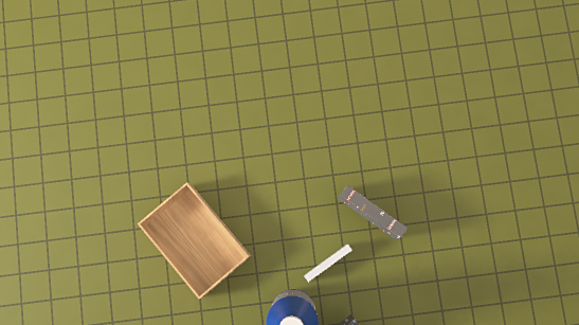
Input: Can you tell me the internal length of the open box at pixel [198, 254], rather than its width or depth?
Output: 14.0 centimeters.
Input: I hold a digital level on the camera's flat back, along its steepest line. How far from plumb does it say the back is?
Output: 81 degrees.
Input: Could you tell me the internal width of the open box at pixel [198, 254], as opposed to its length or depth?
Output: 9.0 centimeters.
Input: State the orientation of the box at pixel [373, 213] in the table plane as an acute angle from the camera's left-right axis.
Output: 36 degrees.
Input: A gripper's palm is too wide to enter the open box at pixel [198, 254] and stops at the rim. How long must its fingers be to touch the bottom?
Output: 3.7 centimeters.
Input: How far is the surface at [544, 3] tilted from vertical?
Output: 90 degrees.
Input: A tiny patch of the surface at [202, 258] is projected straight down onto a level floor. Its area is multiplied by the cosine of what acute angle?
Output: 0 degrees.
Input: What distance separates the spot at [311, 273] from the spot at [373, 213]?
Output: 12.8 centimeters.
